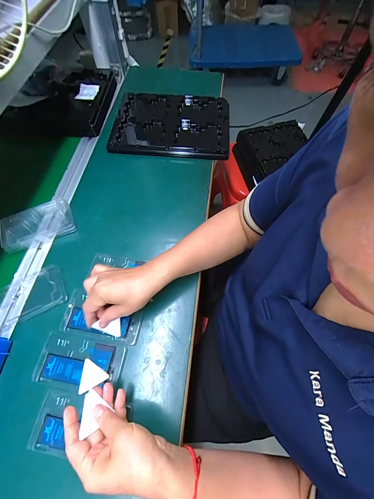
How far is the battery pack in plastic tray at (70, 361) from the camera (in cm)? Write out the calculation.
Opposite edges: (41, 353), (120, 373)
Physical size ≈ 12.8 cm
Apparent size = √((120 - 41)² + (373 - 353)²) = 81 px
Focal length ≈ 230 px
Depth = focal length · physical size / apparent size = 230 · 12.8 / 81 = 36.3 cm
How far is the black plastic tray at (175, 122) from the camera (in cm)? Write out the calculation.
Opposite edges: (114, 121), (229, 129)
Physical size ≈ 30.1 cm
Apparent size = √((229 - 114)² + (129 - 121)²) = 115 px
Depth = focal length · physical size / apparent size = 230 · 30.1 / 115 = 60.2 cm
